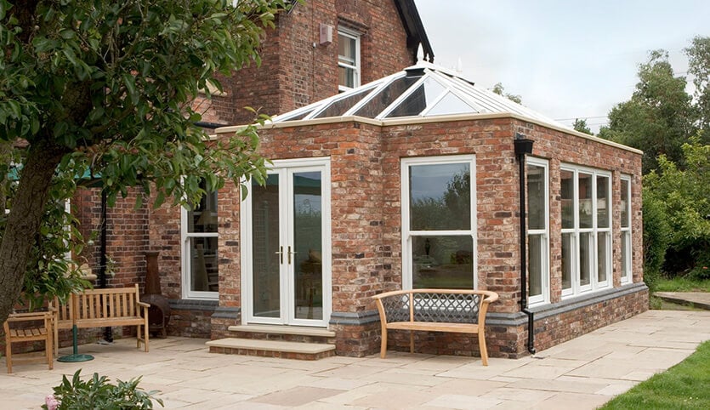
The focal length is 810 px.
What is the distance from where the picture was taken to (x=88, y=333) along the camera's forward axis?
37.8ft

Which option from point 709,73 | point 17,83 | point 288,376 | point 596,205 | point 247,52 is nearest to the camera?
point 17,83

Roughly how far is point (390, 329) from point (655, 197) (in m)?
14.1

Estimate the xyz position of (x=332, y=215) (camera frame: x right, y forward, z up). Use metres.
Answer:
(-0.28, 9.96, -0.13)

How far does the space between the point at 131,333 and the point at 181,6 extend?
9103 mm

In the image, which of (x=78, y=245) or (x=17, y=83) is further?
(x=78, y=245)

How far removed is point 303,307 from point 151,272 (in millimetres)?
2976

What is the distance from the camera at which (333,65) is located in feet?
50.2

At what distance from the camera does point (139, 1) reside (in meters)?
3.92

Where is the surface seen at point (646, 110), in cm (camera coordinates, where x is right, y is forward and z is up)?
(1102, 3069, 358)

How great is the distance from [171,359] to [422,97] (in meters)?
4.81

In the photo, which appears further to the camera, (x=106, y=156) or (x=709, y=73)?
(x=709, y=73)

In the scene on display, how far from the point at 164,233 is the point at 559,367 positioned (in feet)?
20.6

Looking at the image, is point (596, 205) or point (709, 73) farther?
point (709, 73)

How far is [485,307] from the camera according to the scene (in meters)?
9.14

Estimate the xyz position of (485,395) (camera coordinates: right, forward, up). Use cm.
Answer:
(119, 741, -174)

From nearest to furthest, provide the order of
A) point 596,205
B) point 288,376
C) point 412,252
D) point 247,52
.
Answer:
point 247,52 → point 288,376 → point 412,252 → point 596,205

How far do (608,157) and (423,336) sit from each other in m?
4.98

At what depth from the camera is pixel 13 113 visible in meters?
3.57

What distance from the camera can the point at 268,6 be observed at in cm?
430

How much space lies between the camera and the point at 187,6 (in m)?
3.90

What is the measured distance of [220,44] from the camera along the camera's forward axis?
4012mm

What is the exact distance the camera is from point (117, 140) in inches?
168
